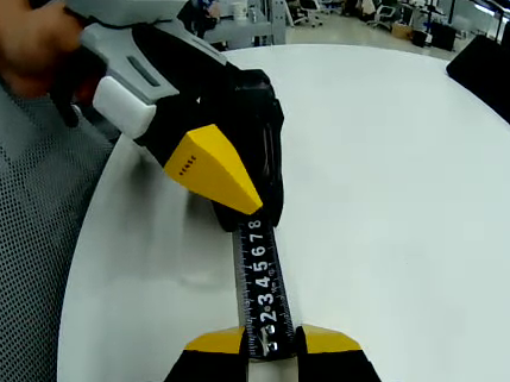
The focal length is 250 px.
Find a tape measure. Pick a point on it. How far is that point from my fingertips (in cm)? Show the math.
Where the fingertips would meet: pixel (272, 324), depth ≈ 12.5 cm
Tape measure: pixel (268, 320), depth ≈ 11.5 cm
Forward = object depth - fingertip depth = 11.5 - 12.5 = -1.0 cm
Right of the fingertips ≈ -0.3 cm
Down from the fingertips ≈ -0.7 cm
Total distance = √(forward² + right² + down²) = √((-1.0)² + (-0.3)² + (-0.7)²) = 1.3 cm
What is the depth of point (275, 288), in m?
0.127
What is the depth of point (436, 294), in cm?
12.7
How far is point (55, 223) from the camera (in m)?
0.166
